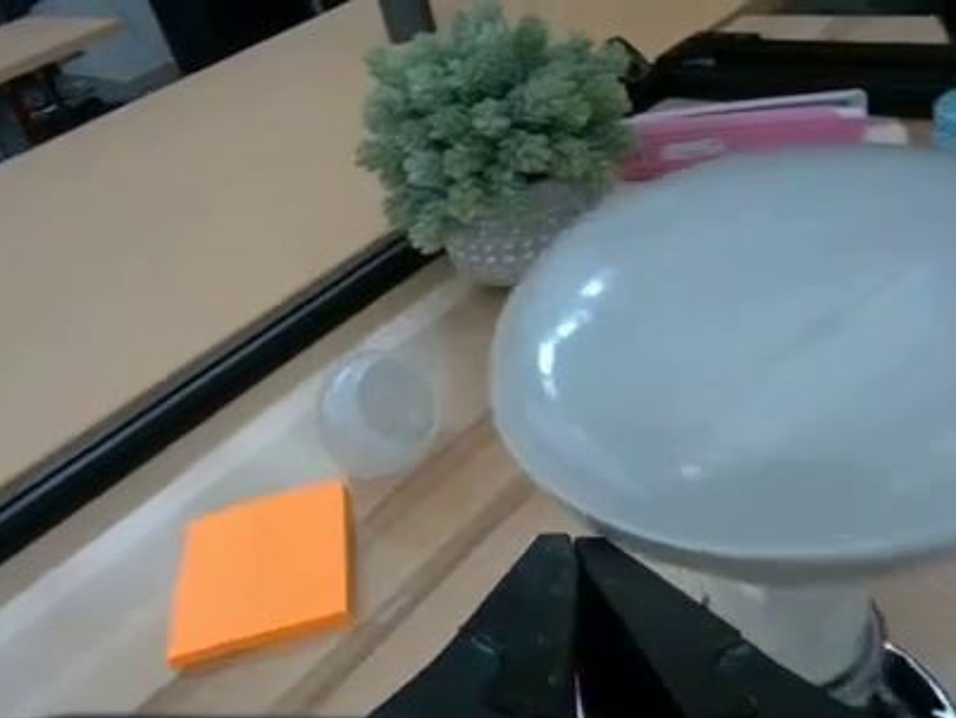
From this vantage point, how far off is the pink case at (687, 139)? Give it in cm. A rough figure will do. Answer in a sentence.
It's about 47 centimetres away.
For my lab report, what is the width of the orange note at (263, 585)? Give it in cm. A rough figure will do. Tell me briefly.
Looks like 8 centimetres.
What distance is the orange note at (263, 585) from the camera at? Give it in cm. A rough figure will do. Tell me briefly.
Approximately 32 centimetres.
